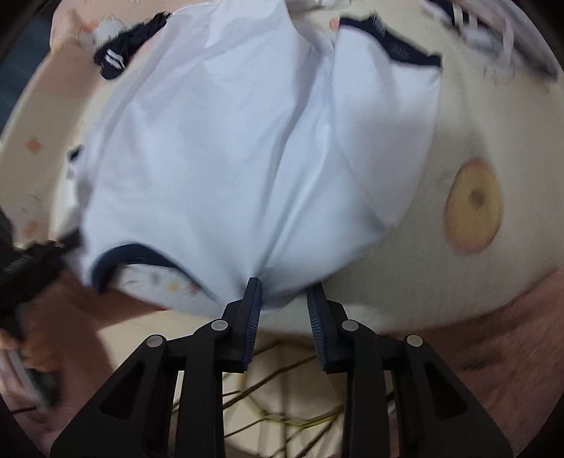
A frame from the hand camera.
* **camera range to the spot at [248, 144]:** 0.106 m
* **the spot at [365, 152] observed depth:** 0.089 m
* **the spot at [405, 131] → the spot at [245, 257] length:** 0.103 m
* **measured depth of the spot at [227, 146]:** 0.108 m
* **the spot at [405, 131] z distance from camera:** 0.085 m
